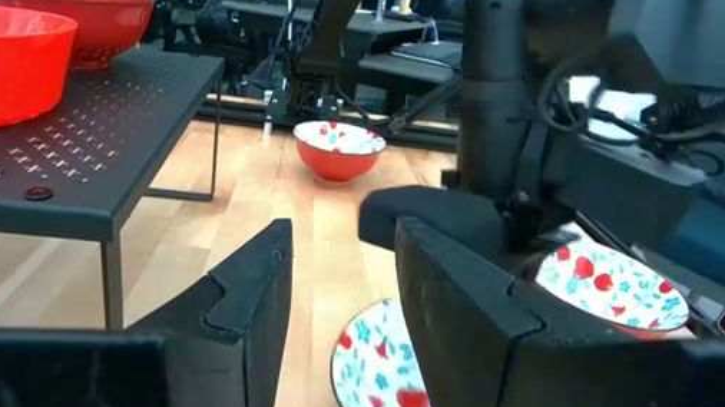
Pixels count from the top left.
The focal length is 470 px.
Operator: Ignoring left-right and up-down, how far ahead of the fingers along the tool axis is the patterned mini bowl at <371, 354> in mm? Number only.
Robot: 128
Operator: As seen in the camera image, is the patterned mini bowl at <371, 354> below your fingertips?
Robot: yes
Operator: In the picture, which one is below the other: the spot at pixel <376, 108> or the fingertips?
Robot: the fingertips
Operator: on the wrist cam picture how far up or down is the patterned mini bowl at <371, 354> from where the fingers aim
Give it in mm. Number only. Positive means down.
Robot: +153
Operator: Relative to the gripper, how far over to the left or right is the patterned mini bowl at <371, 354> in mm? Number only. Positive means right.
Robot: +36
